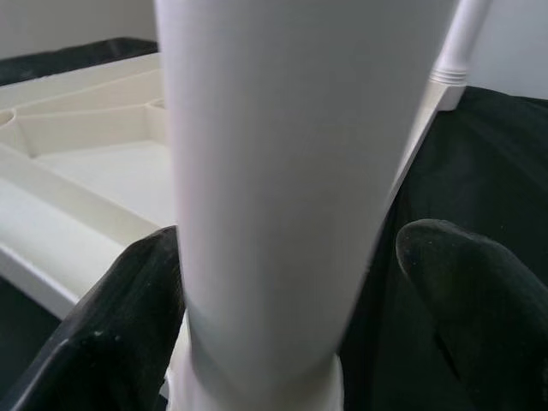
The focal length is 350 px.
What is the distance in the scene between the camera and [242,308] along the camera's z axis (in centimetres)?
6.2

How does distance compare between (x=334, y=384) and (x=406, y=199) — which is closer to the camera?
(x=334, y=384)

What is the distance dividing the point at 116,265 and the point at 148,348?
0.057 ft

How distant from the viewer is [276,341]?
0.063 m

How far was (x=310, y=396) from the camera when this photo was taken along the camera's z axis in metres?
0.076

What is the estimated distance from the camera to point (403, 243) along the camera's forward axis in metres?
0.095

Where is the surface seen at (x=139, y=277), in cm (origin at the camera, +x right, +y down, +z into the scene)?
(-2.5, 1.4, 6.5)

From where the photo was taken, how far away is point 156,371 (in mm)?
65

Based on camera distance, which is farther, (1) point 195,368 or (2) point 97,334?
(1) point 195,368

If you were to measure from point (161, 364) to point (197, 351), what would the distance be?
0.011 metres

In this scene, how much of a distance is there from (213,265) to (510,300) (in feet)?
0.176

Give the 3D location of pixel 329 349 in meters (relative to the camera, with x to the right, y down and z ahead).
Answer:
(0.012, 0.032, 0.074)

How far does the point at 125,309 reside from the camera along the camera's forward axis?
60mm

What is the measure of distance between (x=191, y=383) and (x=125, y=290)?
0.034m

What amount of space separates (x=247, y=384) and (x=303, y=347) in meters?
0.015

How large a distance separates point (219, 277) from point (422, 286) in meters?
0.053

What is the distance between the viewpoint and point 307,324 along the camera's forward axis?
6.3 centimetres

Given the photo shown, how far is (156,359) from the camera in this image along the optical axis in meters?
0.065

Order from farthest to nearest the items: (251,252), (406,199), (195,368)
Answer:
(406,199), (195,368), (251,252)

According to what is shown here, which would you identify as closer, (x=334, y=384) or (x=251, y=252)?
(x=251, y=252)

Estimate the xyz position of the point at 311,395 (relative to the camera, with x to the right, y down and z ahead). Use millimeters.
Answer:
(8, 43, 76)

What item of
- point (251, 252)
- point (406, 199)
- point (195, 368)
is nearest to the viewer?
point (251, 252)

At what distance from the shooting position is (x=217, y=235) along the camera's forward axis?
0.058 meters
